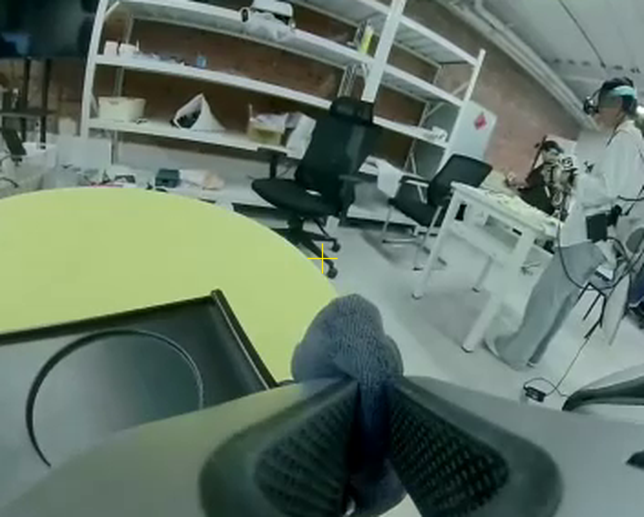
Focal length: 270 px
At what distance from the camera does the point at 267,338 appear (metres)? The depth of the point at 267,338 is 0.27 meters.
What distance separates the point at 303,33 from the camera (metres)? Measured from the camera, the point at 303,33 is 1.66 meters away.
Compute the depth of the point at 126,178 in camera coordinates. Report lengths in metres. From where the picture was taken, the point at 126,178 is about 1.60 meters away.
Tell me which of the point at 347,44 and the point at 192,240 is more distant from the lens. Comparing how far the point at 347,44 and the point at 192,240 are from the camera, the farther is the point at 347,44.
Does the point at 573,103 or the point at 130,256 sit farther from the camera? Of the point at 573,103 and the point at 130,256, the one farther from the camera is the point at 573,103.
